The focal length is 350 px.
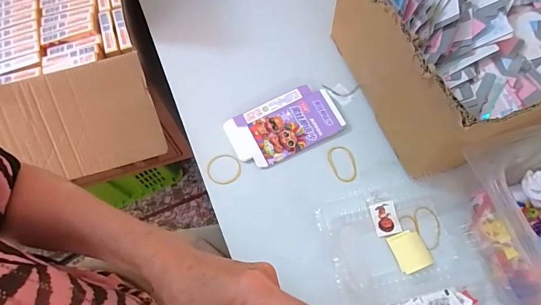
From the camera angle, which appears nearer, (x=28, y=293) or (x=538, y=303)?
(x=28, y=293)

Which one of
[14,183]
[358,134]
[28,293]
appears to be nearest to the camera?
[28,293]

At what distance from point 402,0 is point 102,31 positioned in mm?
480

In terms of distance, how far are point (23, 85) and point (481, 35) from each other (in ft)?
2.162

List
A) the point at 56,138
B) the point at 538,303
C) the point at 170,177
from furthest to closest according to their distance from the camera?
the point at 170,177
the point at 56,138
the point at 538,303

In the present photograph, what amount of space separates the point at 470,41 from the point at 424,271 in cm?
27.4

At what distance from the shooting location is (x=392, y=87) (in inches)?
16.06

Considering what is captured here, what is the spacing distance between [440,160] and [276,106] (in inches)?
8.74

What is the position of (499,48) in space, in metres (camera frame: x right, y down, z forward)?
(0.273, -0.123, 0.411)

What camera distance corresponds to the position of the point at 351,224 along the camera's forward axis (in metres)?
0.428

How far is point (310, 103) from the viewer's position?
48.2cm

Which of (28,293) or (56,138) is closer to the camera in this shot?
(28,293)

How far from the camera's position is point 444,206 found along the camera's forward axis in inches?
16.75

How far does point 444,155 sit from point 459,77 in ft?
0.393

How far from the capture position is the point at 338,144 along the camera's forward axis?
0.469 m

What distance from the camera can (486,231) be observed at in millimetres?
377

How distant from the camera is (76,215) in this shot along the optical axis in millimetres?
289

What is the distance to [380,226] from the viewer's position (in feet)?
1.394

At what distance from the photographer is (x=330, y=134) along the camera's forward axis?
0.471 metres

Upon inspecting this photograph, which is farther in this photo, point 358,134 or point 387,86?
point 358,134

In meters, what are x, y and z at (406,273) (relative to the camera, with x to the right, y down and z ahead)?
(0.157, 0.139, 0.398)

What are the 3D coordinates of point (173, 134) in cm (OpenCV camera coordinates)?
(-25.2, -4.8, 90.1)

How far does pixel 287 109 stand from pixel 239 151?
0.296 ft
